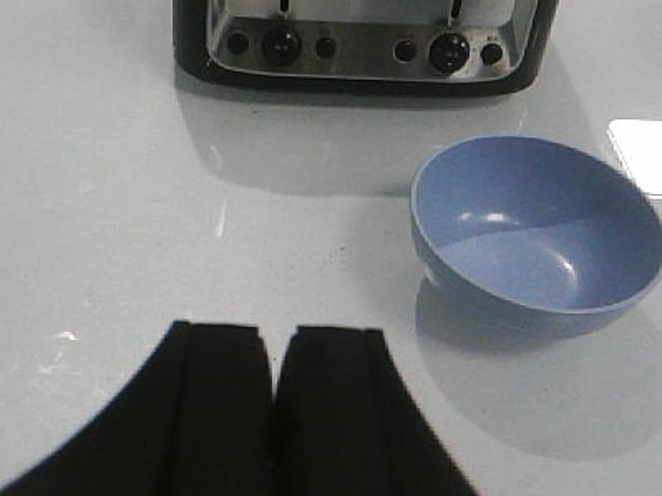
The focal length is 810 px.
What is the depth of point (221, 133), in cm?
57.0
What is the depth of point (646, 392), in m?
0.431
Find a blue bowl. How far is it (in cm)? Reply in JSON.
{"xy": [545, 244], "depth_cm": 49.0}
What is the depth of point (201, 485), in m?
0.080
